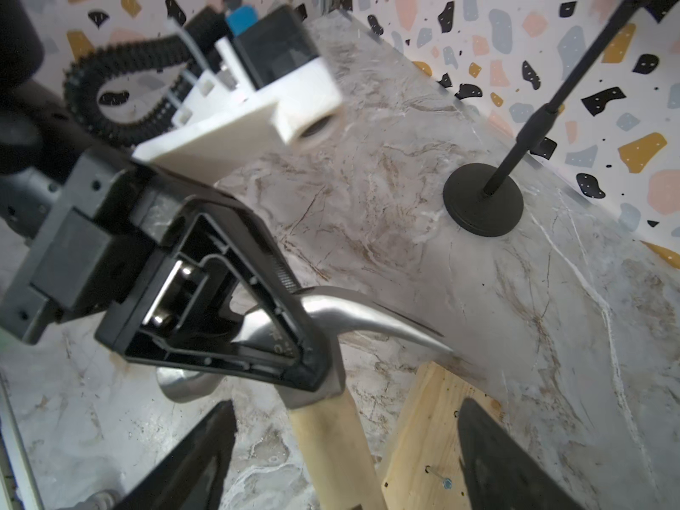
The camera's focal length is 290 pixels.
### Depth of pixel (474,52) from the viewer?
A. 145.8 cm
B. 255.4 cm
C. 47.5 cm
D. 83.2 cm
C.

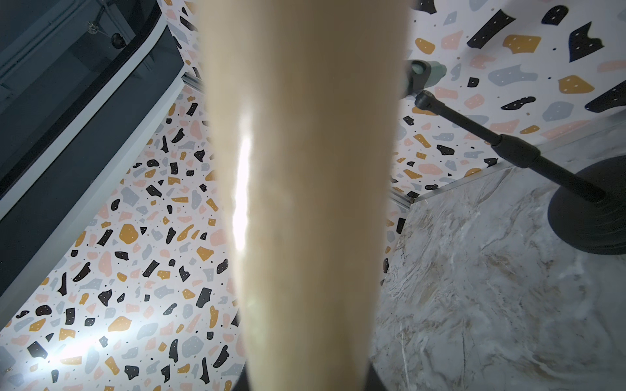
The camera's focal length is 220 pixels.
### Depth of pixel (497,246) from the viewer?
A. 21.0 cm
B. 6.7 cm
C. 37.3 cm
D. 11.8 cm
C.

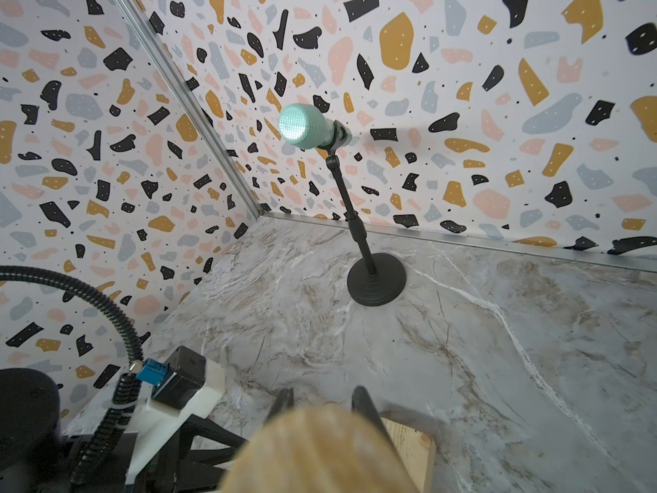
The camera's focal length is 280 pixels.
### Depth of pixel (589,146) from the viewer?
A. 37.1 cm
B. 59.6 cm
A.

